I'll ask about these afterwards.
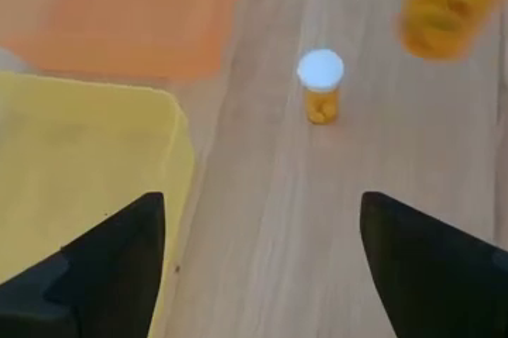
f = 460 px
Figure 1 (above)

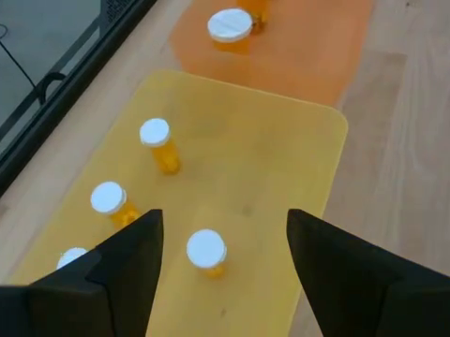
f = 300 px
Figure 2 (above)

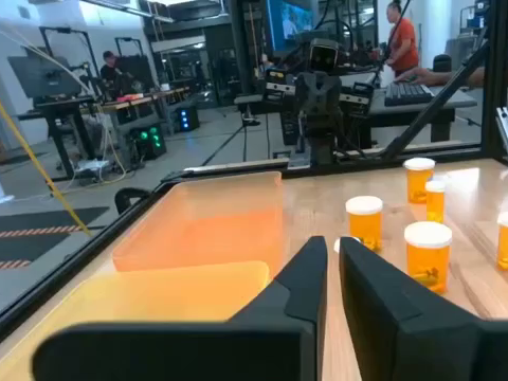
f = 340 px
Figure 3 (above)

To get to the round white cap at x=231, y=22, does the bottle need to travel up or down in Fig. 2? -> up
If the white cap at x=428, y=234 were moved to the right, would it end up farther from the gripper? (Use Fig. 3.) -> yes
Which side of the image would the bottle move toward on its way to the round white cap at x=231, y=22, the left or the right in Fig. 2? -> right
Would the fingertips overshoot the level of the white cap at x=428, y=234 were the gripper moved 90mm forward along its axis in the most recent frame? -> no
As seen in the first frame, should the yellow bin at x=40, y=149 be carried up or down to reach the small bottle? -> up
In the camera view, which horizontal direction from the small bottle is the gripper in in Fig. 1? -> left
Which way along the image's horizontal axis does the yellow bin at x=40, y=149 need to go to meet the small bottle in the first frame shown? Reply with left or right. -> right
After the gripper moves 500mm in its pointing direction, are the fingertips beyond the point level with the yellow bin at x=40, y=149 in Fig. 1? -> yes
